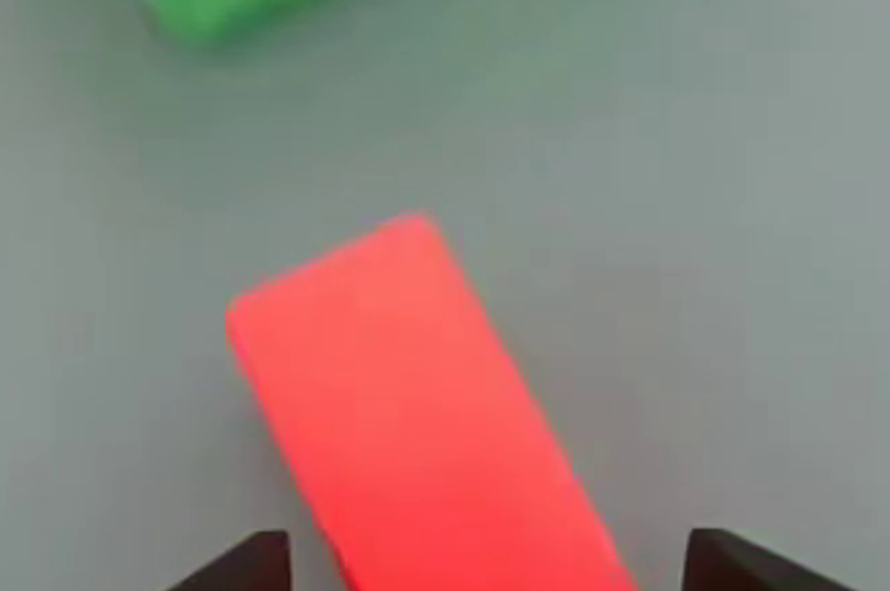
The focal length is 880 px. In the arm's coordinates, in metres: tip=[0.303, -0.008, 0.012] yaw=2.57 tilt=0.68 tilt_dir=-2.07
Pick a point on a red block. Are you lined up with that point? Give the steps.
Red block: pixel (440, 475)
Where the gripper would land if lowered vertically: (487, 562)
Offset right in the image ≈ -0.005 m
Offset up in the image ≈ 0.008 m
Image right, in the arm's axes = (cos(yaw), sin(yaw)) = (cos(2.57), sin(2.57)) = (-0.841, 0.541)
Image up, in the arm's axes = (-sin(yaw), cos(yaw)) = (-0.541, -0.841)
Move = offset right × image right + offset up × image up = -0.005 × (-0.841, 0.541) + 0.008 × (-0.541, -0.841) = (0.000, -0.009) m
Goal = tip + move = (0.303, -0.008) + (0.000, -0.009) = (0.303, -0.017) m
Length of the move = √(0.000² + (-0.009)²) = 0.009 m
Lined up (within 0.02 m)? 0.009 < 0.02, so yes
